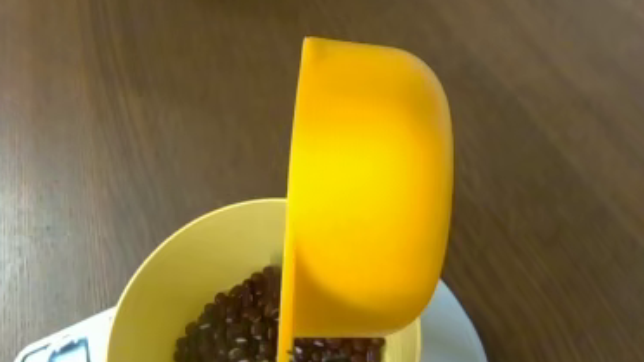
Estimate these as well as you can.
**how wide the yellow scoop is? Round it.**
3 cm

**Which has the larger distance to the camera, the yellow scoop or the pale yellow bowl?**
the pale yellow bowl

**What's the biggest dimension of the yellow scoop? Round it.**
5 cm

